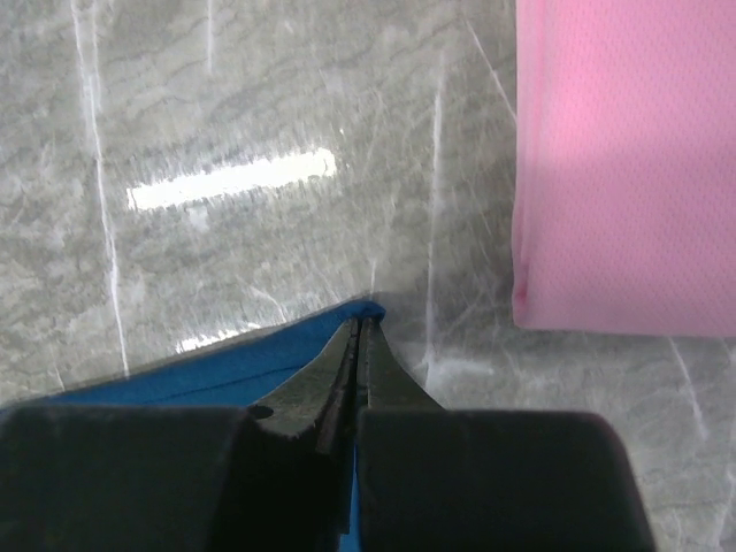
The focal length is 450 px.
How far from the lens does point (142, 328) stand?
0.169m

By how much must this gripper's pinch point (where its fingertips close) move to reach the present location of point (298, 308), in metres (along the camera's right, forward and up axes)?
(-0.022, 0.007, 0.006)

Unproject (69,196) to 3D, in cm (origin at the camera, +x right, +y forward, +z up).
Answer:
(-10.7, 15.6, 2.7)

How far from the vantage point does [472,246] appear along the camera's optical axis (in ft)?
0.457

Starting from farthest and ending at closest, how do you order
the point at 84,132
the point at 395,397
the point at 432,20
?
the point at 84,132 → the point at 432,20 → the point at 395,397

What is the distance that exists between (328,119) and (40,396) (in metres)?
0.170

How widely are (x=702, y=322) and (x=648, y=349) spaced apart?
0.030 metres

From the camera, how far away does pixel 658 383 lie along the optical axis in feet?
0.471

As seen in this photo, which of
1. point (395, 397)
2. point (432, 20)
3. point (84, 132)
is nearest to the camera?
point (395, 397)

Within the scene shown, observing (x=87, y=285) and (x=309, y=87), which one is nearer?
(x=309, y=87)

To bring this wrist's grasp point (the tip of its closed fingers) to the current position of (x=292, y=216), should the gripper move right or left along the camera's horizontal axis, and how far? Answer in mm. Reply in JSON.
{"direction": "left", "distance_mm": 22}

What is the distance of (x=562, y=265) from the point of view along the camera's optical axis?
0.109 meters

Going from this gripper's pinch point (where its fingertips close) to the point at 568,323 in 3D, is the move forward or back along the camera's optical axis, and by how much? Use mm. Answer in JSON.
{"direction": "back", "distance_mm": 27}

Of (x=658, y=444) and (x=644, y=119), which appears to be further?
(x=658, y=444)

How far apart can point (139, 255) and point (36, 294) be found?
51 millimetres

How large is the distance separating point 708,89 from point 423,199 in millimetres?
72

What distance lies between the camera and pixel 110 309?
169 mm

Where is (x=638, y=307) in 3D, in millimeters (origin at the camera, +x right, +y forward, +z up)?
(66, 113, -9)

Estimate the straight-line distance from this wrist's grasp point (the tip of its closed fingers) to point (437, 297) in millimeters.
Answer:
27

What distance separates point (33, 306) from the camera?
0.175m

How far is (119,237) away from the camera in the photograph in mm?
158

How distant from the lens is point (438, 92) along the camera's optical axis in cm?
12.7

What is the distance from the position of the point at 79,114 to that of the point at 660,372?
0.671 ft

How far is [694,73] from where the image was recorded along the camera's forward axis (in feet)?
0.313

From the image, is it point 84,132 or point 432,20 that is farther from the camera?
point 84,132

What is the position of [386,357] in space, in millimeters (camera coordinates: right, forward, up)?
(2, 107, -20)

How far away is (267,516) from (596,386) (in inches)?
5.27
